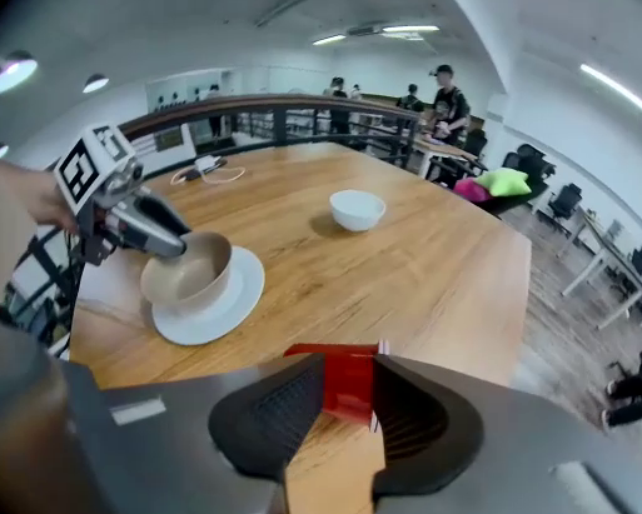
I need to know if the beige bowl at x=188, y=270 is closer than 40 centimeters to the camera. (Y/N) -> Y
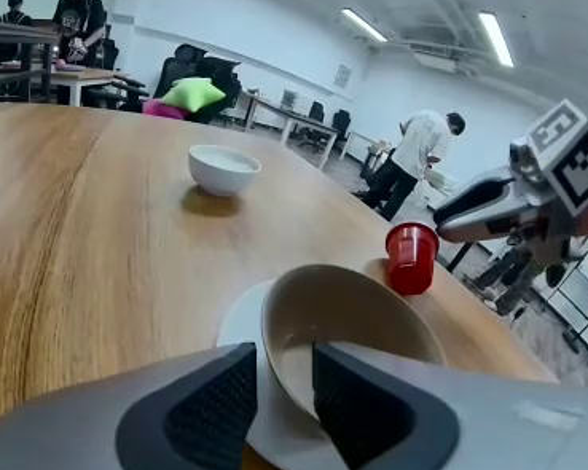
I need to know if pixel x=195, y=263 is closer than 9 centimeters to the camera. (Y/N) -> N
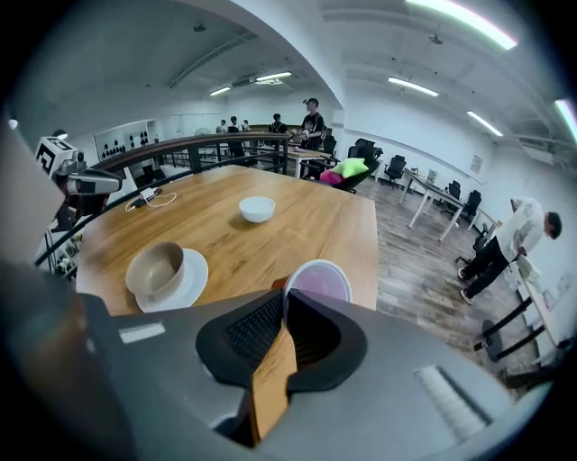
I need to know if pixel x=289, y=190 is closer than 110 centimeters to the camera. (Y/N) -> Y
